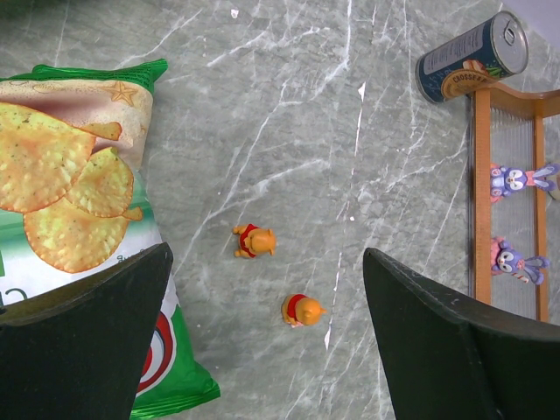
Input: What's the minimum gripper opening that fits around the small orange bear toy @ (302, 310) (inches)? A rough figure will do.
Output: 1 inch
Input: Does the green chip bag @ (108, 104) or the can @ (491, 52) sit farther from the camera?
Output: The can
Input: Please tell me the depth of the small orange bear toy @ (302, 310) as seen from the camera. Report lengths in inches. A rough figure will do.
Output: 13 inches
